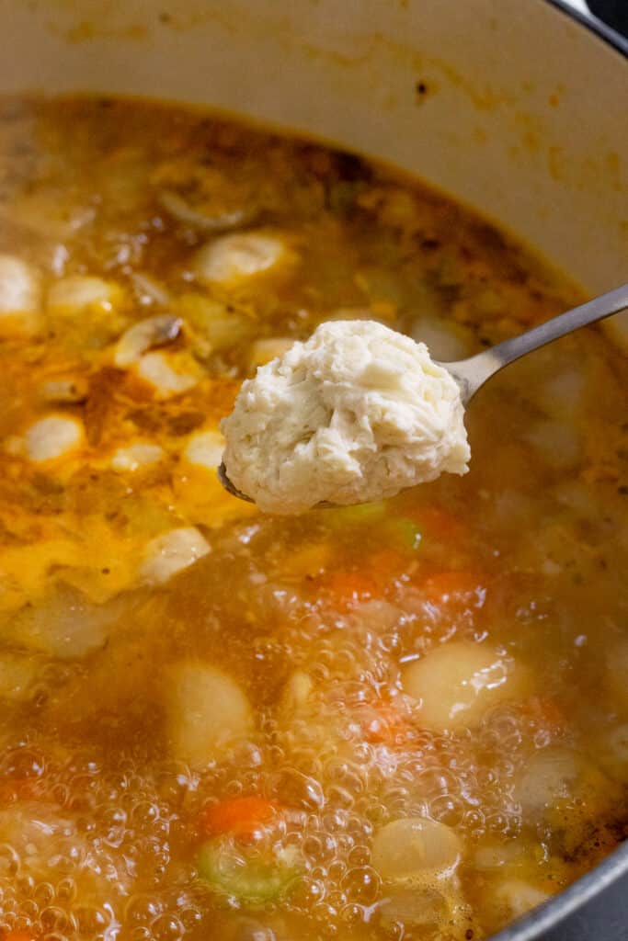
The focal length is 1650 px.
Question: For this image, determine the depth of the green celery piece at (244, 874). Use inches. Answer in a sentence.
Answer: From the viewpoint of this photo, the green celery piece at (244, 874) is 14.7 in away.

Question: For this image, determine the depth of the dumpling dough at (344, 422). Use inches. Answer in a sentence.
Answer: From the viewpoint of this photo, the dumpling dough at (344, 422) is 14.3 in away.

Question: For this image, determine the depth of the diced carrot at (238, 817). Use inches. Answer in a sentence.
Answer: From the viewpoint of this photo, the diced carrot at (238, 817) is 15.0 in away.

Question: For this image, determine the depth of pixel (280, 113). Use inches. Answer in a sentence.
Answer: From the viewpoint of this photo, pixel (280, 113) is 20.5 in away.

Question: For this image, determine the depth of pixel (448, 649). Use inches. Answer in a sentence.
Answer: From the viewpoint of this photo, pixel (448, 649) is 16.1 in away.

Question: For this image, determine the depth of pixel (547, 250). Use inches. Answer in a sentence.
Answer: From the viewpoint of this photo, pixel (547, 250) is 19.4 in away.

